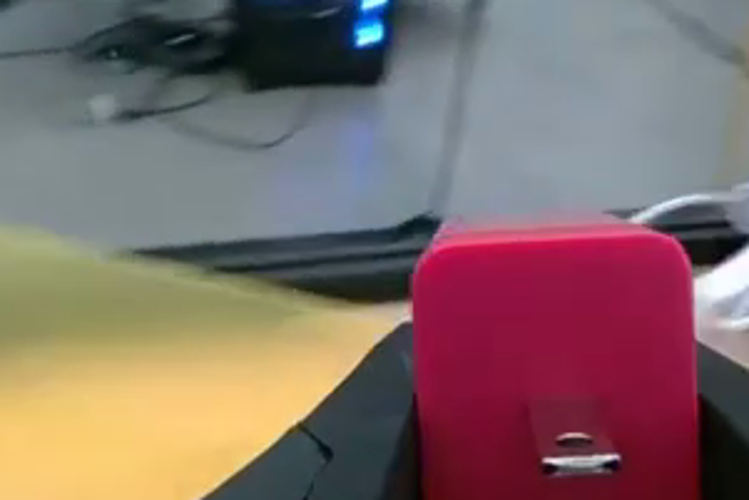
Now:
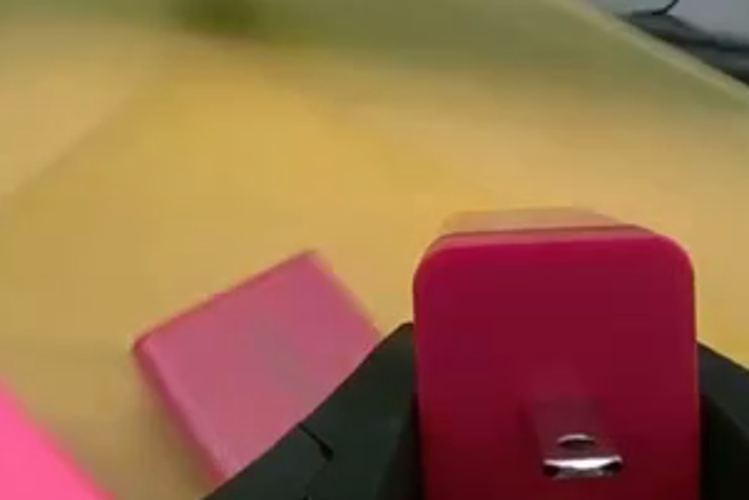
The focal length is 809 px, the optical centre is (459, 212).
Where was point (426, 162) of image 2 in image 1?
[98, 419]
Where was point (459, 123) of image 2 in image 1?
[115, 379]
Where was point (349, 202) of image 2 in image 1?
[27, 473]
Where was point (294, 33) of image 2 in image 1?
out of view
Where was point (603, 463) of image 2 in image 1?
moved
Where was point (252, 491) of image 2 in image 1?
on the gripper
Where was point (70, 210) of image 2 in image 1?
out of view
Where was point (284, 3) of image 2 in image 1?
out of view
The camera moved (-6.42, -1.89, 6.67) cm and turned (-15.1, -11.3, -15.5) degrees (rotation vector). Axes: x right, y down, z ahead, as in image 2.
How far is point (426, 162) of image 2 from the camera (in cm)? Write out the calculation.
Match in image 1: (98, 419)
Lens distortion: small
With the camera's turn undone = (98, 419) rotated by (15.1, 11.3, 15.5) degrees = (269, 123)
Shift in x = 269 − 426 = -157 px
Pixels from centre = 269 − 459 = -190 px
Depth = (focal length × move right − pixels from centre × move ahead) / shift = (809 × (-6.42) − (-190) × 6.67) / (-157) = (-5193.78 − (-1267.3)) / (-157) = -3926.48 / (-157) = 25.0 cm
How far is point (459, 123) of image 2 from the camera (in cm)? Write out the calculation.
Match in image 1: (115, 379)
Lens distortion: small
With the camera's turn undone = (115, 379) rotated by (15.1, 11.3, 15.5) degrees = (290, 91)
Shift in x = 290 − 459 = -169 px
Pixels from centre = 290 − 459 = -169 px
Depth = (focal length × move right − pixels from centre × move ahead) / shift = (809 × (-6.42) − (-169) × 6.67) / (-169) = (-5193.78 − (-1127.23)) / (-169) = -4066.55 / (-169) = 24.1 cm
